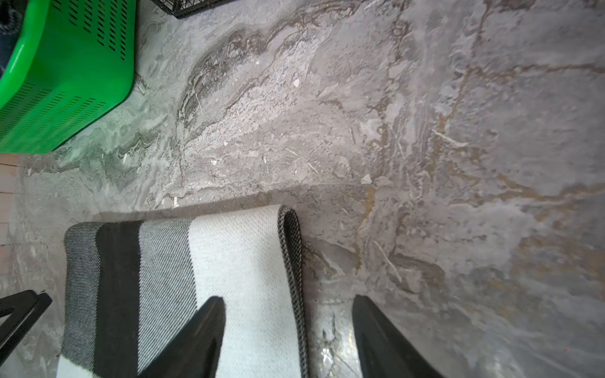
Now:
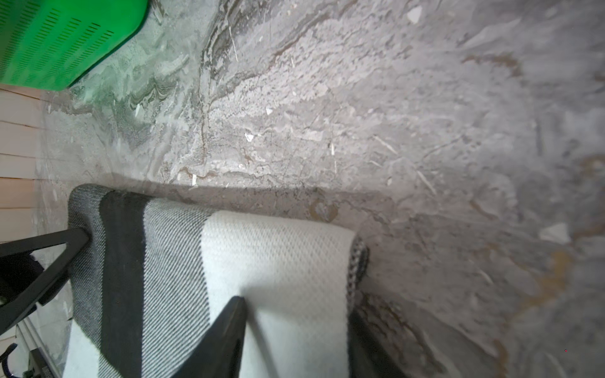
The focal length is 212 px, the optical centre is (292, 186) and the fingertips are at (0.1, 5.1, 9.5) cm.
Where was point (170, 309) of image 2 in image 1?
[163, 301]
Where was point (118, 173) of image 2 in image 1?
[107, 212]
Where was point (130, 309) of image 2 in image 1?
[125, 317]
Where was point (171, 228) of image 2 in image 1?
[164, 235]
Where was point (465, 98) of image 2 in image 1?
[323, 121]
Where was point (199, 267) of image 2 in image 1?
[187, 256]
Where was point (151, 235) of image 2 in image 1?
[147, 246]
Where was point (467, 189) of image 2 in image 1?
[330, 167]
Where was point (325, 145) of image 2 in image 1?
[260, 158]
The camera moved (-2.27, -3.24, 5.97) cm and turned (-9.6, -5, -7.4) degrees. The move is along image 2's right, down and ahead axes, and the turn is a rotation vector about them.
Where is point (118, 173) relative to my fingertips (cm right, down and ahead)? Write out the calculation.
Same point in image 1: (107, 212)
Lens distortion: small
Corrected for the turn = (107, 212) rotated by (9.6, 5, 7.4) degrees = (137, 155)
Parallax in x = 137 - 118 = 19 px
Pixels from centre = 137 - 292 = -155 px
Depth = (focal length × move right - pixels from centre × move ahead) / parallax = (212 × (-2.27) - (-155) × 5.97) / 19 = (-481.24 - (-925.35)) / 19 = 444.11 / 19 = 23.4 cm
Right of the camera = (x - centre x) × depth / focal length = (118 - 292) × 23.4 / 212 = -19.2 cm
Down from the camera = (y - centre y) × depth / focal length = (173 - 186) × 23.4 / 212 = -1.4 cm
Offset = (right, down, depth) - fingertips = (-19.2, -1.4, 23.4) - (0.1, 5.1, 9.5) = (-19.3, -6.5, 13.9) cm
Would closing now pinch that exact spot? no
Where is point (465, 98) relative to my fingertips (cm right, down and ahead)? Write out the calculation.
Same point in image 1: (323, 121)
Lens distortion: small
Corrected for the turn = (323, 121) rotated by (9.6, 5, 7.4) degrees = (356, 84)
Parallax in x = 356 - 465 = -109 px
Pixels from centre = 356 - 292 = 64 px
Depth = (focal length × move right - pixels from centre × move ahead) / parallax = (212 × (-2.27) - 64 × 5.97) / (-109) = (-481.24 - 382.08) / (-109) = -863.32 / (-109) = 7.9 cm
Right of the camera ≈ 6.5 cm
Down from the camera ≈ -3.1 cm
Offset = (right, down, depth) - fingertips = (6.5, -3.1, 7.9) - (0.1, 5.1, 9.5) = (6.4, -8.2, -1.6) cm
Would closing now pinch that exact spot? no
